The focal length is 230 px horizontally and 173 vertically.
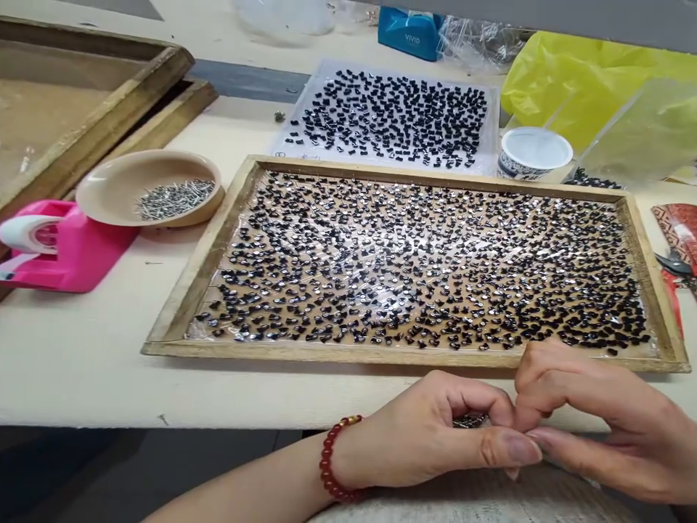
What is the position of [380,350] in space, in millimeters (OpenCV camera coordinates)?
(30, 102, 201)

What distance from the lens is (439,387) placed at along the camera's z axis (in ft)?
0.465

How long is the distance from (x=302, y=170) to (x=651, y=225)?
1.522 feet

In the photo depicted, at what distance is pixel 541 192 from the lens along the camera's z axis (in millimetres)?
227

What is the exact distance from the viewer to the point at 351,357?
204 millimetres

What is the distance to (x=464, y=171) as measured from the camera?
0.270 metres

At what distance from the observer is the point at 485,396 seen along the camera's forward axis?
0.129 metres

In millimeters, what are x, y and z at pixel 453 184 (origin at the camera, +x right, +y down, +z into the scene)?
(127, -127, 254)

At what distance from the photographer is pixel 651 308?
155 mm

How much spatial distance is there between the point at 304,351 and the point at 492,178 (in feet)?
1.035

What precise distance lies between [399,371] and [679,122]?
431 mm

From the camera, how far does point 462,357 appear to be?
179mm

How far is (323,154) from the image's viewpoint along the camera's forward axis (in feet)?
1.060

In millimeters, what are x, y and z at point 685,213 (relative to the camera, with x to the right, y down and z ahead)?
(429, -85, 171)

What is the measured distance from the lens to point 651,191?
0.209m

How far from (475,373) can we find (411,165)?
318 millimetres

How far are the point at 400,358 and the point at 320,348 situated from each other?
0.228 ft

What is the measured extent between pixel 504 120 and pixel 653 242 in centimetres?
32.2
